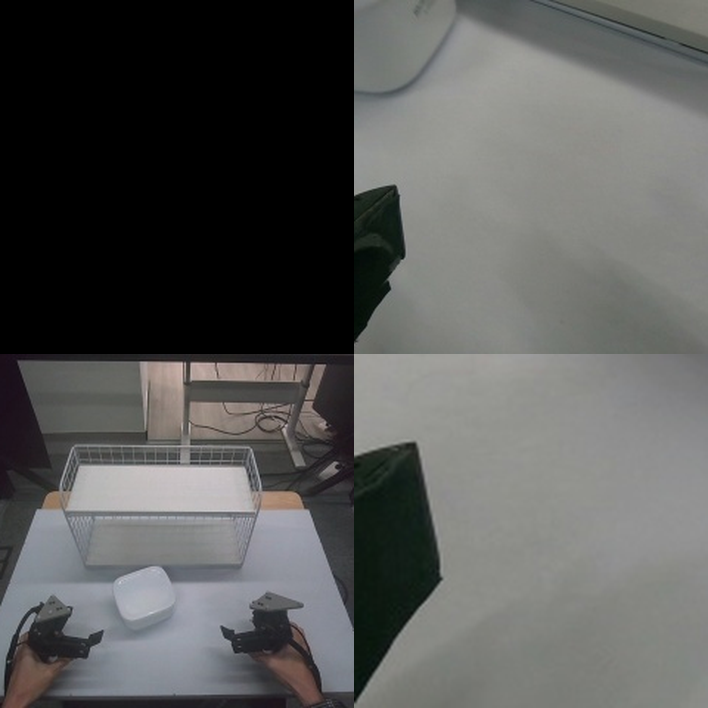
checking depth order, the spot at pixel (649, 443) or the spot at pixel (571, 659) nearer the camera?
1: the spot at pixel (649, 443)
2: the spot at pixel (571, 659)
2
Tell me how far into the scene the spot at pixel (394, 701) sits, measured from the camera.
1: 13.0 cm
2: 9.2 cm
1
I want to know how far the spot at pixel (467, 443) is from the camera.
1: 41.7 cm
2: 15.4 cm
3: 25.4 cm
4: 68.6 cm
2
